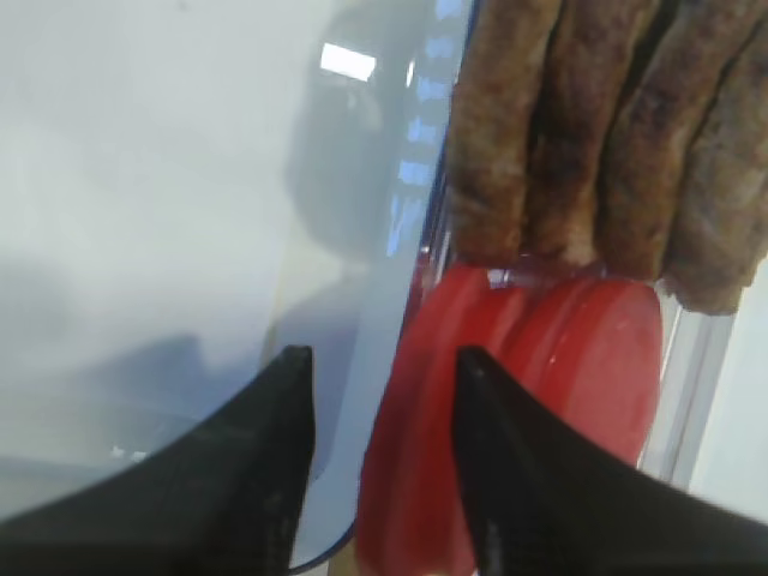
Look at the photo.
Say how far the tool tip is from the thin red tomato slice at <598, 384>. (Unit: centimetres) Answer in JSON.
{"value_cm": 6.9}
